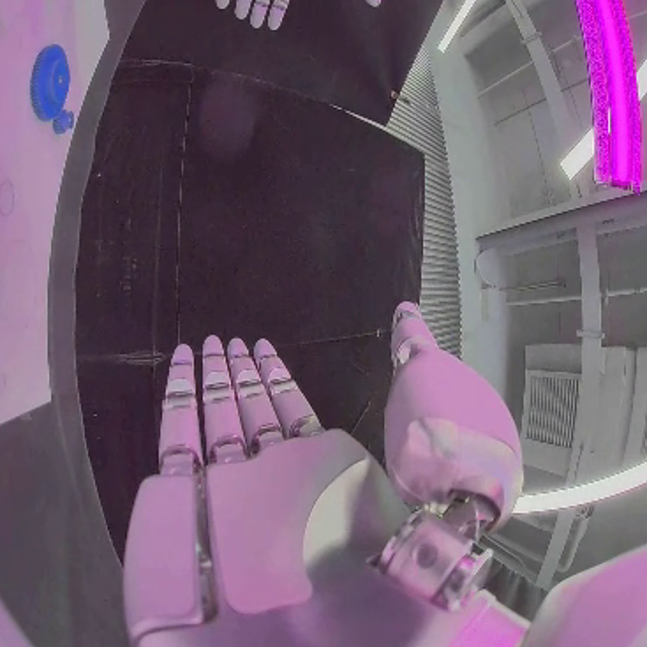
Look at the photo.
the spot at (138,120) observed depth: 0.467 m.
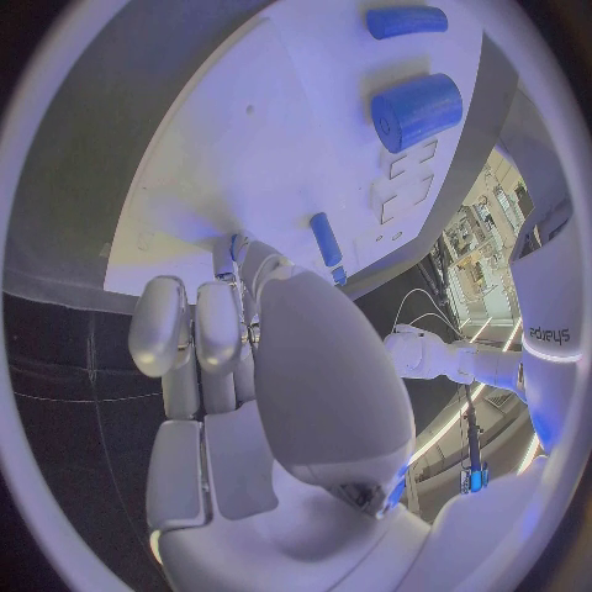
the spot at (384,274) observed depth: 0.528 m.
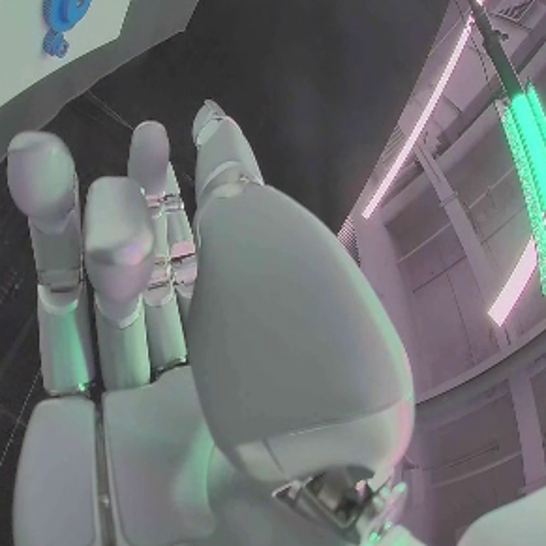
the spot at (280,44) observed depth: 0.783 m.
